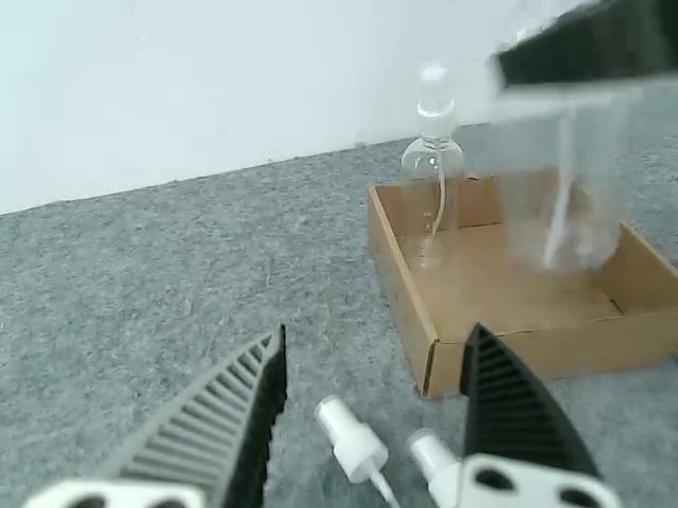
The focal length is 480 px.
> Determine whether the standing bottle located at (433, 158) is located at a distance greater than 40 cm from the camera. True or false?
false
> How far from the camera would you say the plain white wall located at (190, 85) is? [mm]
approximately 408 mm
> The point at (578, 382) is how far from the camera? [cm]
approximately 25.3 cm
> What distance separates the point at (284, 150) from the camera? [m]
approximately 0.467 m
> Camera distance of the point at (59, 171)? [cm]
approximately 41.3 cm
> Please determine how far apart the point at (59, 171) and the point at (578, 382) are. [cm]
approximately 42.3 cm
